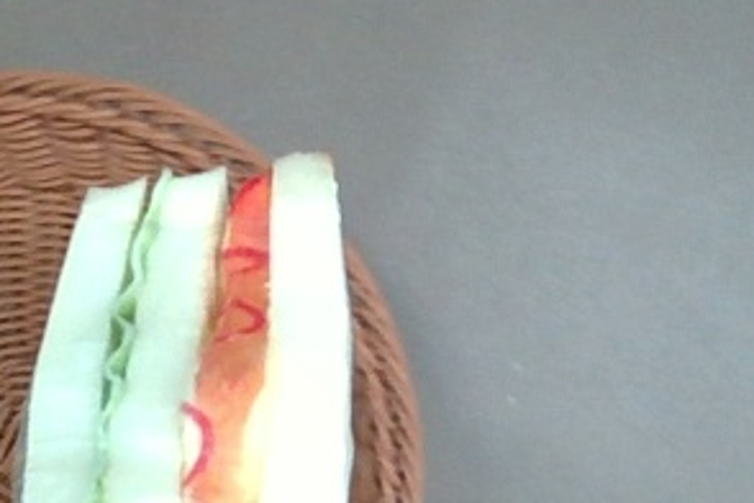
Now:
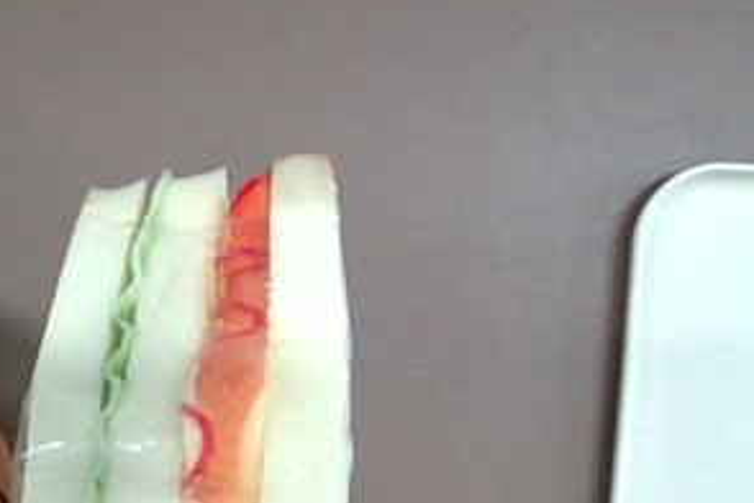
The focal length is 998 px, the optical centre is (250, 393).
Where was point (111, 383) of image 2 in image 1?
moved
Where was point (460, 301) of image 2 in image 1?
out of view
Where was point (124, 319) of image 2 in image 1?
moved
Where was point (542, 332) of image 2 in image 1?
out of view
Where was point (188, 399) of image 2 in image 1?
moved
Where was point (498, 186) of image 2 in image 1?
out of view
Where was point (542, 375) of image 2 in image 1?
out of view
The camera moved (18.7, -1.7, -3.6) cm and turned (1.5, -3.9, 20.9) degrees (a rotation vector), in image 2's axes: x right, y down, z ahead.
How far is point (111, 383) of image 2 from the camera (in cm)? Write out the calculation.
Match in image 1: it moved, so can't triangulate
Depth: about 15.2 cm
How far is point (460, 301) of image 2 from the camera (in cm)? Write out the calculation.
Match in image 1: out of view, so can't triangulate
Depth: about 43.4 cm
